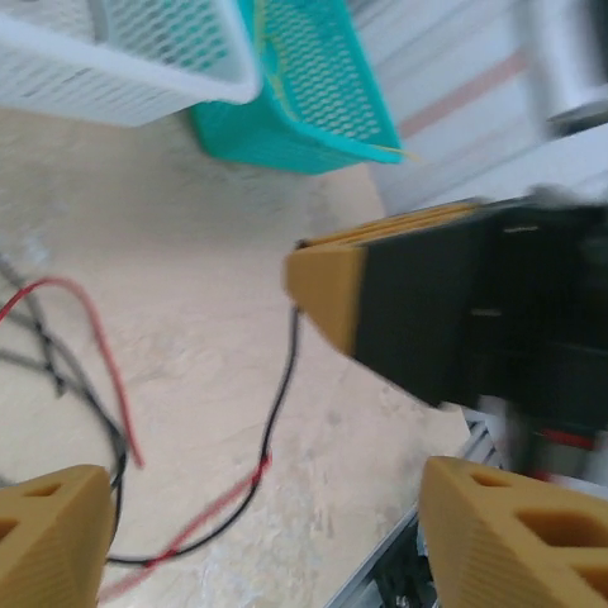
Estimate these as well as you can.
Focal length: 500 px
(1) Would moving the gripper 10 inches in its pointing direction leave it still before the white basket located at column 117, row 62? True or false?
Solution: False.
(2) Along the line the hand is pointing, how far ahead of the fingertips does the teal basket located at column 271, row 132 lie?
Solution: 14 inches.
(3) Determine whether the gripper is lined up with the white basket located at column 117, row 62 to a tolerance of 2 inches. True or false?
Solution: False.
